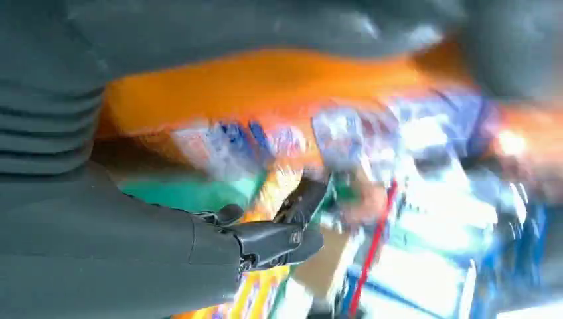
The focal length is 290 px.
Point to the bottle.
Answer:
(337, 136)

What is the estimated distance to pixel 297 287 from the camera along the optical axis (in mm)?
941

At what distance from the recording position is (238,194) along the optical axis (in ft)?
1.544
